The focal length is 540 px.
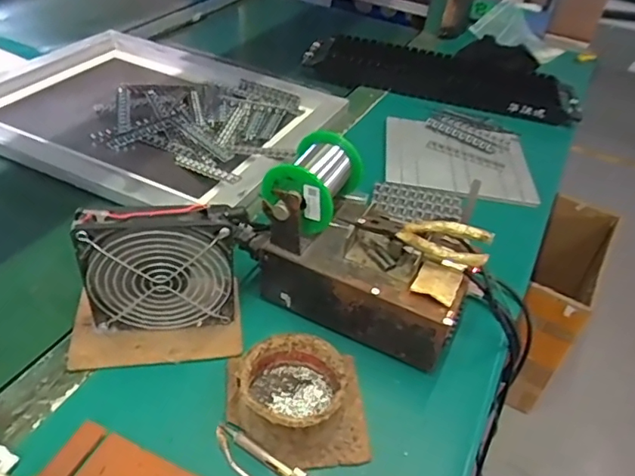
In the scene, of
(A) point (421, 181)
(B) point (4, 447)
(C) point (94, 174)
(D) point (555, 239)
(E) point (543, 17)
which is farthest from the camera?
(D) point (555, 239)

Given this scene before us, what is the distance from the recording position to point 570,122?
2.970 ft

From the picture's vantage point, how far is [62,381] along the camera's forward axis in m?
0.445

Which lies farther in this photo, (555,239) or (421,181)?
(555,239)

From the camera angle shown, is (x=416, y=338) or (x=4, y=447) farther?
(x=416, y=338)

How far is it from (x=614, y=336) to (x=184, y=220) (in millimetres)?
1452

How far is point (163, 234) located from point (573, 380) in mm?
1431

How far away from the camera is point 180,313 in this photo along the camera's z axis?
479mm

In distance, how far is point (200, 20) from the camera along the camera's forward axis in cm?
116.7

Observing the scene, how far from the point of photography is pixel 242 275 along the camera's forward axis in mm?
544

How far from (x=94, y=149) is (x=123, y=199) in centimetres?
14.5

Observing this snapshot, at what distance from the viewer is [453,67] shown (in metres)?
0.973

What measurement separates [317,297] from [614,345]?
133.6 centimetres

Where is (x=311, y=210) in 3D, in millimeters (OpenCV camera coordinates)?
(-6, -24, 479)

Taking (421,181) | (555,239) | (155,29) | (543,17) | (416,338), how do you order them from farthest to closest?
(555,239) → (543,17) → (155,29) → (421,181) → (416,338)

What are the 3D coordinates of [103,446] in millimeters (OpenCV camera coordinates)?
(-155, 151, 394)

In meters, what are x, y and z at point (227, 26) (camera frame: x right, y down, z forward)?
(-0.210, -0.491, 1.265)

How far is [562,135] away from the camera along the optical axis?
93.0 cm

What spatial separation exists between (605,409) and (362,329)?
1.339 m

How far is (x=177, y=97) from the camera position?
0.816 meters

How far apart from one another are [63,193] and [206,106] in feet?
0.838

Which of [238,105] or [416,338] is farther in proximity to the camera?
[238,105]

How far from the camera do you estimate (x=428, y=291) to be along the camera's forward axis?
457mm
